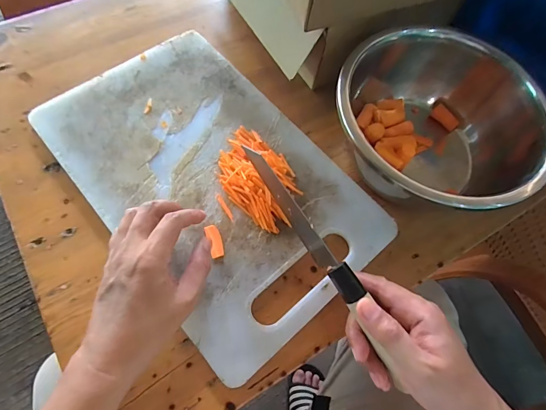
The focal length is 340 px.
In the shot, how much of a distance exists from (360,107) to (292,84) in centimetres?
10.1

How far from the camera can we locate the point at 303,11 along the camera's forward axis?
0.370 metres

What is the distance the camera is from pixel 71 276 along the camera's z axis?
35.6cm

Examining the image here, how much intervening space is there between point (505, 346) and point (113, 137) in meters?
1.063

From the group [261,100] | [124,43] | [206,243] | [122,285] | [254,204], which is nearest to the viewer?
[122,285]

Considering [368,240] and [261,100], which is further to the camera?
[261,100]

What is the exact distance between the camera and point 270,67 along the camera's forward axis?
1.625 ft

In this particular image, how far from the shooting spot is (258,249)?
371mm

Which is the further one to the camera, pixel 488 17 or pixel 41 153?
pixel 488 17

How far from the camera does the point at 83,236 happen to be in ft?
1.226

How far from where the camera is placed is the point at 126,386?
0.268 m

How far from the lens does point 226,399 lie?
1.048ft

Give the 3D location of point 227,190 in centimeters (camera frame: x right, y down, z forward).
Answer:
(-5.2, -1.7, 39.3)

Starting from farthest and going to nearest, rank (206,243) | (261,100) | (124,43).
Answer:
(124,43) → (261,100) → (206,243)

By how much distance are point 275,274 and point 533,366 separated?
2.966ft

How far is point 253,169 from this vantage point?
38.9cm

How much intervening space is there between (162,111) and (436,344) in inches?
15.32

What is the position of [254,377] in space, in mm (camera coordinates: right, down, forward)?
(-17, 162, 323)

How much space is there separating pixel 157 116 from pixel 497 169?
0.428 meters

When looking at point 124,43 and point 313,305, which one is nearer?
point 313,305

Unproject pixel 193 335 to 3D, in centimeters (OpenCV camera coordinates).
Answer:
(-7.6, 12.5, 33.0)

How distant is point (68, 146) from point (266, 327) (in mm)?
307

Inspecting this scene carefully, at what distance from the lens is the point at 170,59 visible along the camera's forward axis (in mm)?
470
